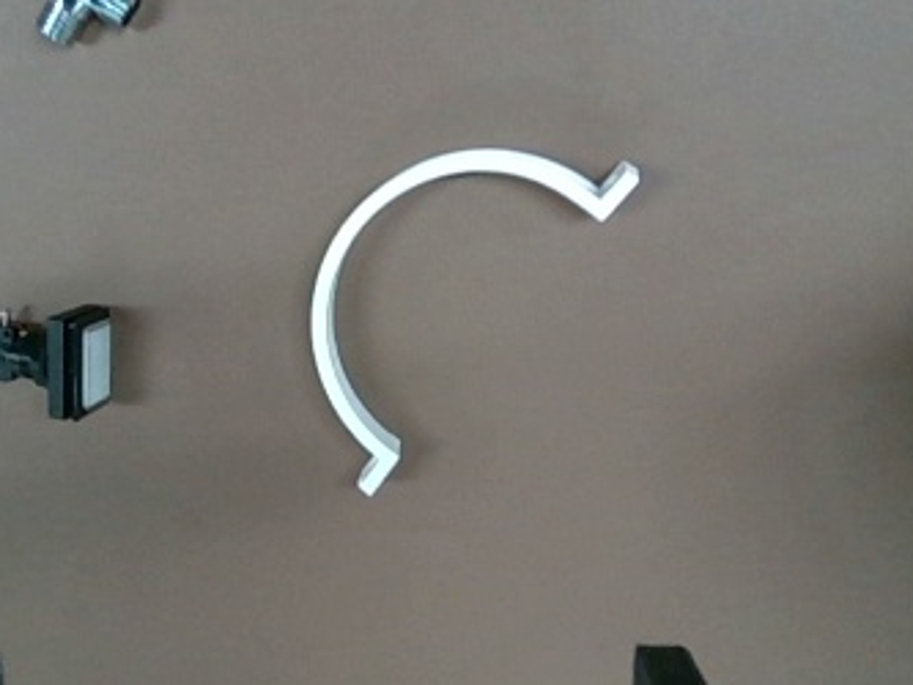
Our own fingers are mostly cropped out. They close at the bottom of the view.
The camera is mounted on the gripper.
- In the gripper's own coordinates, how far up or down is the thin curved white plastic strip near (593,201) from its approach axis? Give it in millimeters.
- Up by 65 mm
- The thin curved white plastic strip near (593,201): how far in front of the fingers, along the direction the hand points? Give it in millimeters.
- 320 mm
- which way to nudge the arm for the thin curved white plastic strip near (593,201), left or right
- Right
